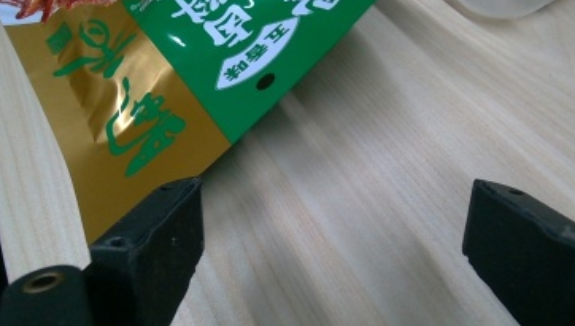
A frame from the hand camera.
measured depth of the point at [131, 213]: 0.073 m
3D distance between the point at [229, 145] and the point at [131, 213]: 0.070 m
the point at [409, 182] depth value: 0.129 m
